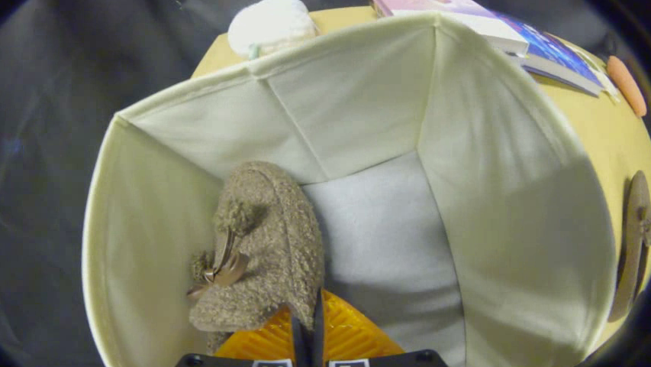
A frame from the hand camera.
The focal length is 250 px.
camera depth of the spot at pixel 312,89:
4.7 in
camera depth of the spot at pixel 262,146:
6.4 in
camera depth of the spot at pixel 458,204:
6.3 in
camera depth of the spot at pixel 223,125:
5.3 in
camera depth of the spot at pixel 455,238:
7.0 in
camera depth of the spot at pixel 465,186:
5.6 in
